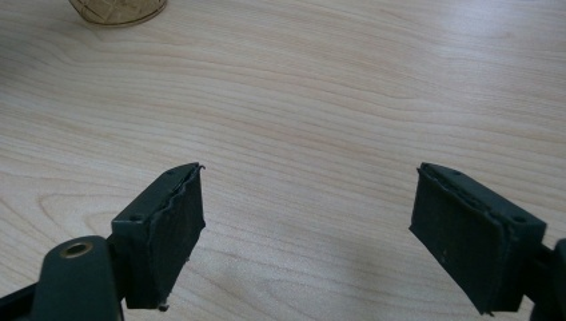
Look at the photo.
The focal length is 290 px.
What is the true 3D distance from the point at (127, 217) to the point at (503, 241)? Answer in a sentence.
I'd say 8.1 centimeters.
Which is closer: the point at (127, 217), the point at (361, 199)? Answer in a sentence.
The nearer one is the point at (127, 217).
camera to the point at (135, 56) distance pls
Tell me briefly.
Roughly 19.9 centimeters.
